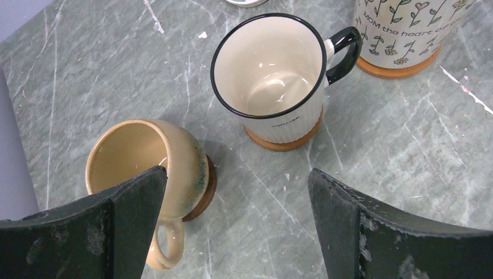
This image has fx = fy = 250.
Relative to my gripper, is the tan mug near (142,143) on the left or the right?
left
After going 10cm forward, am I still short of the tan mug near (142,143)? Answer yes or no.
No
